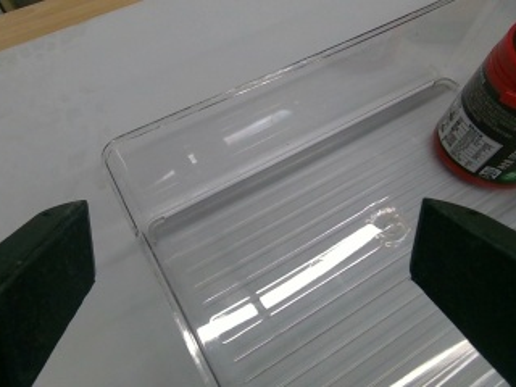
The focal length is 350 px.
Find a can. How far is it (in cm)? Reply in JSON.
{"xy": [495, 129], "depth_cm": 18.5}
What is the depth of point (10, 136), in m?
0.256
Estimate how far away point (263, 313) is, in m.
0.184
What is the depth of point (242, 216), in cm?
21.4
